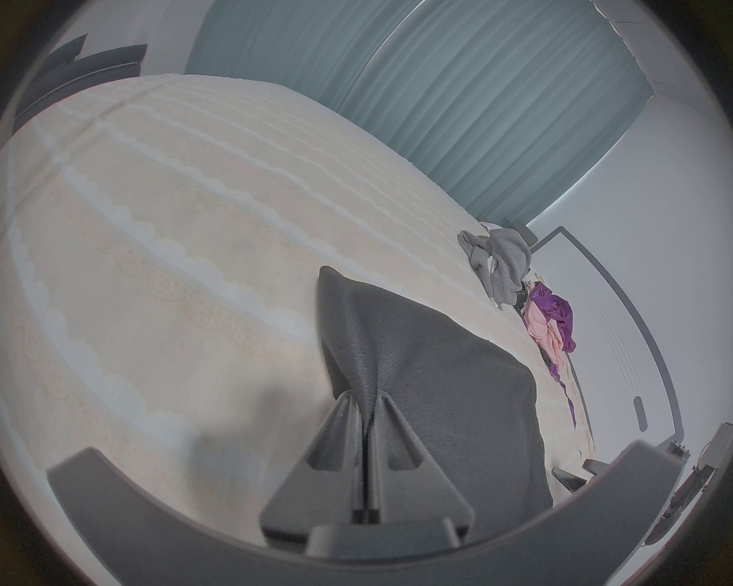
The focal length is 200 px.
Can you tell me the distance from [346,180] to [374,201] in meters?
0.054

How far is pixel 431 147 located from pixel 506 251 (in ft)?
3.885

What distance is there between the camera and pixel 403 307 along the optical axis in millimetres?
150

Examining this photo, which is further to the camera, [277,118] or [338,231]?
[277,118]

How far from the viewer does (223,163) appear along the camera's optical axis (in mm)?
149

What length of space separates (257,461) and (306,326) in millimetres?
76

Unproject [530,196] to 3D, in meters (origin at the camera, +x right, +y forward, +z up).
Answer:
(1.309, 1.185, 0.765)

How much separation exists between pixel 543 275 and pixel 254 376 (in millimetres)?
1497

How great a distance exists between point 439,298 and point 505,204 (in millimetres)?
1645

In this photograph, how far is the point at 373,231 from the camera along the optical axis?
8.94 inches

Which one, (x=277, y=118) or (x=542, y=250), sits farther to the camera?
(x=542, y=250)

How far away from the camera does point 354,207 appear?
0.234 m

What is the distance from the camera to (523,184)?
113.2 cm

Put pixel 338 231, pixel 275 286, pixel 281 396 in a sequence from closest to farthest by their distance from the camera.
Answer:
pixel 281 396 < pixel 275 286 < pixel 338 231

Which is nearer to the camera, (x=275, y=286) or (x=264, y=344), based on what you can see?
(x=264, y=344)

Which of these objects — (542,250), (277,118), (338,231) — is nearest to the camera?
(338,231)

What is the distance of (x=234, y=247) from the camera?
0.115 metres

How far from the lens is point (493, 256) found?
1.288 ft

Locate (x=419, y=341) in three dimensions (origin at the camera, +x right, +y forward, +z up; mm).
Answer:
(41, 144, -37)

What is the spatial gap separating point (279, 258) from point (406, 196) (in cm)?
37.7

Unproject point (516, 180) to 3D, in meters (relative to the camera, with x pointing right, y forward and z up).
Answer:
(1.134, 1.126, 0.844)

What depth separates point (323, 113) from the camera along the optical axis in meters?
0.638

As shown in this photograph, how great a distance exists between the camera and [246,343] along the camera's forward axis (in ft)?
0.296
